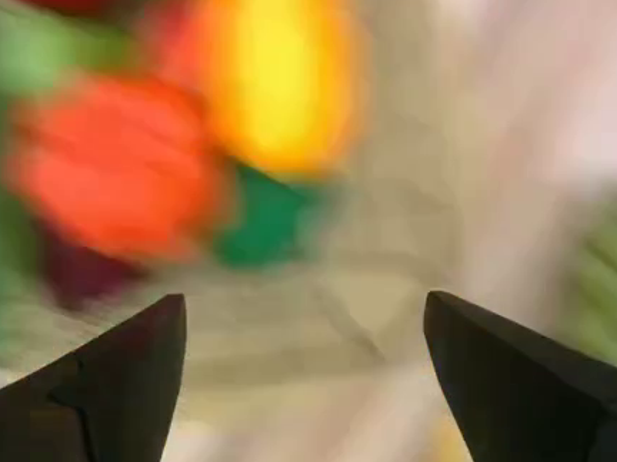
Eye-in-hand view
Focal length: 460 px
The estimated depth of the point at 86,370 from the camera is 6 cm.
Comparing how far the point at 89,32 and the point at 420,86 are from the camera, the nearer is the point at 89,32.
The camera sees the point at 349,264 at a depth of 29 cm.
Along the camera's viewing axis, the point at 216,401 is 28 cm out.
